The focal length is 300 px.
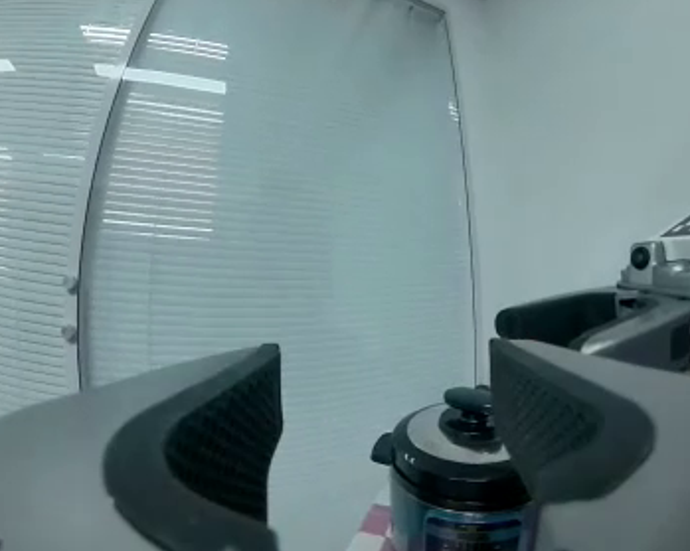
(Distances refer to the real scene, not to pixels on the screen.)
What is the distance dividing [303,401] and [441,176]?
77.2 cm

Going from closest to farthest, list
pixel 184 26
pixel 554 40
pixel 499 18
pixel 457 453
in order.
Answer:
pixel 457 453 → pixel 184 26 → pixel 554 40 → pixel 499 18

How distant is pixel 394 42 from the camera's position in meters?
0.843

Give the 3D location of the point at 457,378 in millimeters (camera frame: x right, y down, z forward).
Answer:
(343, 336, 910)

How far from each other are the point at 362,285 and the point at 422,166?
0.420 metres

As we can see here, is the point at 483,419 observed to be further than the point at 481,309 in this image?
No

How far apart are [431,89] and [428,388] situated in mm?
1002

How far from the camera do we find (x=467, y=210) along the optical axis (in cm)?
92.8

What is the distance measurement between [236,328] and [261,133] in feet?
1.585

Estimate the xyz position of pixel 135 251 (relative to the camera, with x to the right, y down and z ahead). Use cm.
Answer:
(-46.7, -3.2, 61.2)

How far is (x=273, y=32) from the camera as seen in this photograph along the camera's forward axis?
2.281 feet

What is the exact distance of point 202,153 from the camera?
65.4 centimetres

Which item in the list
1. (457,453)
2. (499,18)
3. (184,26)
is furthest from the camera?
(499,18)

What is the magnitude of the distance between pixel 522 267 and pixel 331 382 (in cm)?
77.6

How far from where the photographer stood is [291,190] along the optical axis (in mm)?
731

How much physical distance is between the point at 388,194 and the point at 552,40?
92.2 centimetres

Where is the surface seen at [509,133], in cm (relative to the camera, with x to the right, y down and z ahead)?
(67.3, -56.4, 100.7)

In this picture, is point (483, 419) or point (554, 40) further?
point (554, 40)

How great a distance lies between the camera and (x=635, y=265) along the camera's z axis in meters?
0.166

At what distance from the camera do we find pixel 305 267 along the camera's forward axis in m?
0.747

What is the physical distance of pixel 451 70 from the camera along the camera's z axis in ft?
3.046

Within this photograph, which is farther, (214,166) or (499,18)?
(499,18)

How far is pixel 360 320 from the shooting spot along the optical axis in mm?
799
